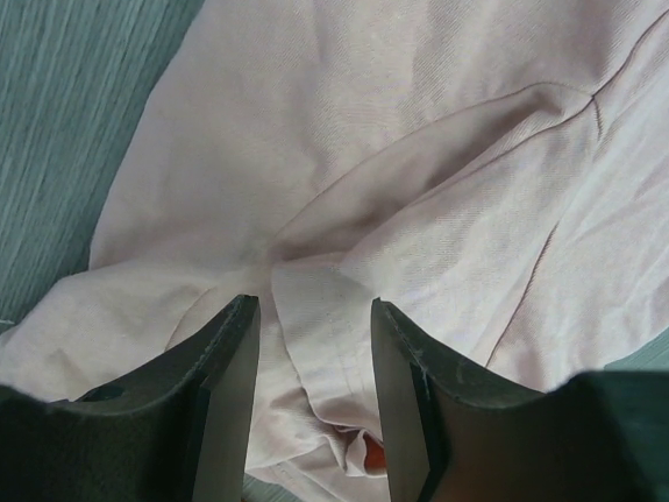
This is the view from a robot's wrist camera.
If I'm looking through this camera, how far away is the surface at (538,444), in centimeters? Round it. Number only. 4
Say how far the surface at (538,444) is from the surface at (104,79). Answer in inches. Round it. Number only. 6
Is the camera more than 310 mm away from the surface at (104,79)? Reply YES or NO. NO
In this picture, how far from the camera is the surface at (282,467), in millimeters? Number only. 239
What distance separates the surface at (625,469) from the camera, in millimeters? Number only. 32
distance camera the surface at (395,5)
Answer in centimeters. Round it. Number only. 14
